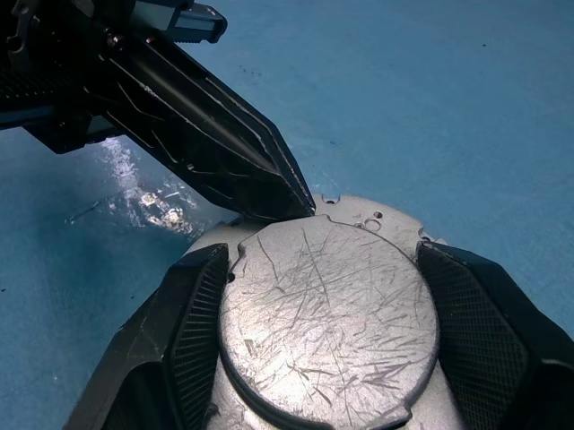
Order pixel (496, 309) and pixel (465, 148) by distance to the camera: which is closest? pixel (496, 309)
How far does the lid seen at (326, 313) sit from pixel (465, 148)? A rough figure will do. around 6 inches
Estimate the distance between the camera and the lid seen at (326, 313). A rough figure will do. around 3 inches
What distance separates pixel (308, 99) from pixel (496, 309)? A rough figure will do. around 7 inches
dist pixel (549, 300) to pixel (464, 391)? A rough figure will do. around 3 inches
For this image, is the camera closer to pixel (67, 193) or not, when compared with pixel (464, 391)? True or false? false
